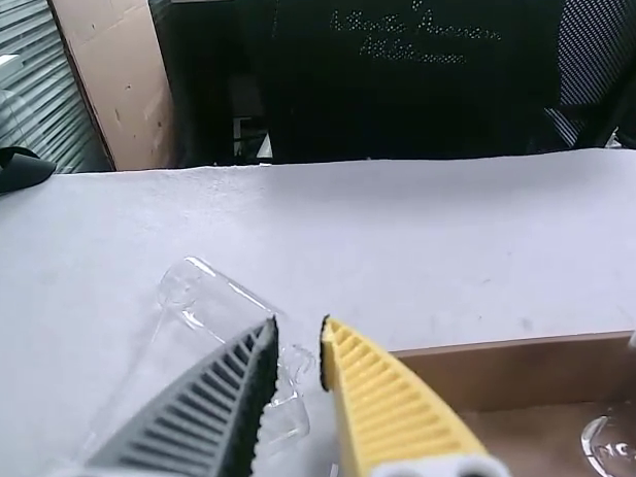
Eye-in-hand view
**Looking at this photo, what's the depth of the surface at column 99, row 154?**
Roughly 88cm from the viewpoint.

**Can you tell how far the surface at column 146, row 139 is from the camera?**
103cm, roughly.

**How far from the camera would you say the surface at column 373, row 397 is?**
Around 10cm.

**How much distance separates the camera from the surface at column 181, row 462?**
8cm from the camera.

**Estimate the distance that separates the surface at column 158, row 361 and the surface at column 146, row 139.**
Roughly 85cm.

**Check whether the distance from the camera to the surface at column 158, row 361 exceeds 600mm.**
No.

